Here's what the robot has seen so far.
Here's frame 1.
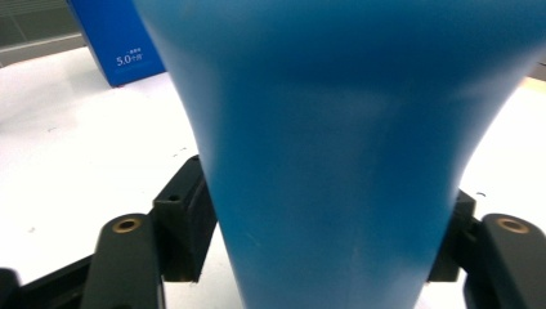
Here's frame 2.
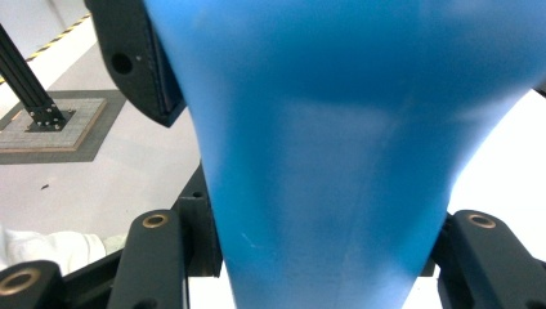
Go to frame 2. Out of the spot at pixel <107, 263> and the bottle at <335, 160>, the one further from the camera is the spot at pixel <107, 263>.
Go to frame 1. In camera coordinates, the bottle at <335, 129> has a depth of 42 mm.
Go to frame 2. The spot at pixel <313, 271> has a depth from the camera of 64 mm.
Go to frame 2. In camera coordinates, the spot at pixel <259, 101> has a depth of 42 mm.
